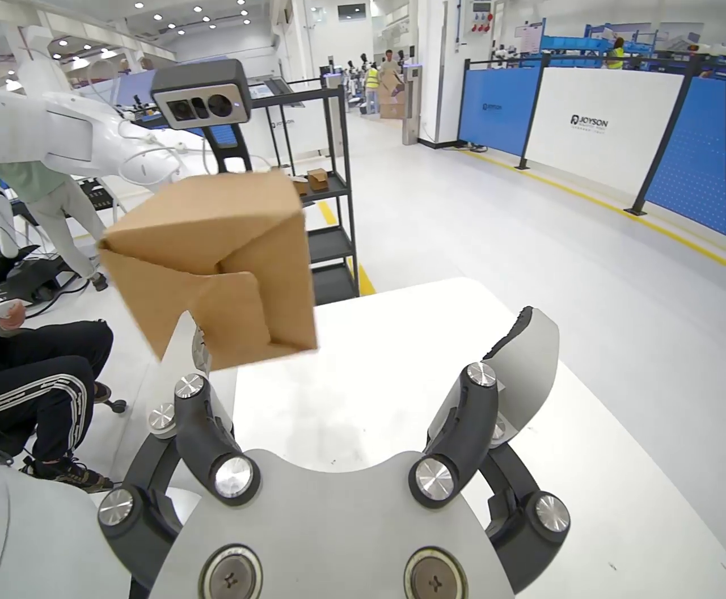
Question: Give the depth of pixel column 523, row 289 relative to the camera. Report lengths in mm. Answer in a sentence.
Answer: The distance from the camera to pixel column 523, row 289 is 1611 millimetres.

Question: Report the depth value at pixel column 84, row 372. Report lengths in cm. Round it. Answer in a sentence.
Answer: Pixel column 84, row 372 has a depth from the camera of 84 centimetres.

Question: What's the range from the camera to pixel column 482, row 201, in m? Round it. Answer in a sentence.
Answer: The range from the camera to pixel column 482, row 201 is 2.56 metres.

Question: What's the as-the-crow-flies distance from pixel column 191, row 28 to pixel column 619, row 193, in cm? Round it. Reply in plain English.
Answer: Straight-line distance, pixel column 191, row 28 to pixel column 619, row 193: 655 centimetres.

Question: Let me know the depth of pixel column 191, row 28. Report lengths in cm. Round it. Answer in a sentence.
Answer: In this image, the depth of pixel column 191, row 28 is roughly 428 centimetres.

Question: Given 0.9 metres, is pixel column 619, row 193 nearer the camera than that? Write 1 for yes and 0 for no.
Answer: 0

